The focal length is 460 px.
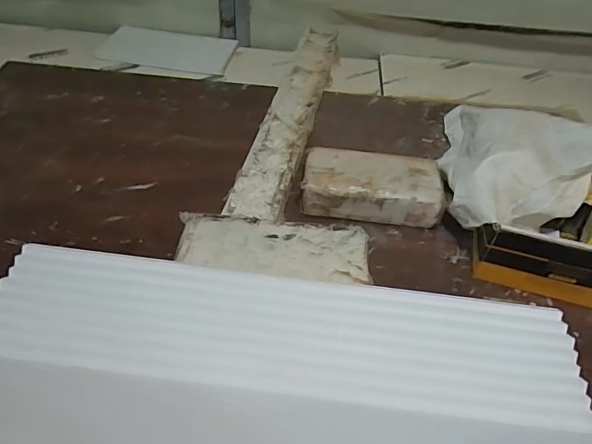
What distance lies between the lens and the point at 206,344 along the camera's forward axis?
0.474 meters

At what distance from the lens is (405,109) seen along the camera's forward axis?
96.7 cm

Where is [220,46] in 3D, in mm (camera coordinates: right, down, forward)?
(-212, -493, 1299)

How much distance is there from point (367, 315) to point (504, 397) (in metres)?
0.151

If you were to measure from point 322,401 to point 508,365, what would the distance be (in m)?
0.189

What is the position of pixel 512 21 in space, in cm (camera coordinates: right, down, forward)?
(53.1, -49.1, 113.5)

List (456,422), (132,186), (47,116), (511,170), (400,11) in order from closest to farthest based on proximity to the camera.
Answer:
(456,422) < (511,170) < (132,186) < (47,116) < (400,11)

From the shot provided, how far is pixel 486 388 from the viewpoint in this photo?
0.457 meters

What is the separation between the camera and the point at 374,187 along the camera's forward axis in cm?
68.3

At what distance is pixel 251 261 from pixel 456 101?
0.721 meters

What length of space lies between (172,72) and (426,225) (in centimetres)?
67.4

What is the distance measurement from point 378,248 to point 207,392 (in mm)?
327

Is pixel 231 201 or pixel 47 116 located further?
pixel 47 116

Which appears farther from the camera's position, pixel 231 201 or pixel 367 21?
pixel 367 21

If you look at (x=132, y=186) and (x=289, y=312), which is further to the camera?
(x=132, y=186)

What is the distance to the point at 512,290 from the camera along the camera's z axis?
639 mm

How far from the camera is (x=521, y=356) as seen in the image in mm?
460

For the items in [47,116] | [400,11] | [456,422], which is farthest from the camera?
[400,11]

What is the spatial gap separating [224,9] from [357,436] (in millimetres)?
1004

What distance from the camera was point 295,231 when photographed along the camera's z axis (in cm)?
55.2

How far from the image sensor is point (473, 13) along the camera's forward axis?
111.9 cm

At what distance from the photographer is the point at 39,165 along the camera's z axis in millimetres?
775

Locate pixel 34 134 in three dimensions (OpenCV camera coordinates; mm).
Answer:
(-476, -160, 843)
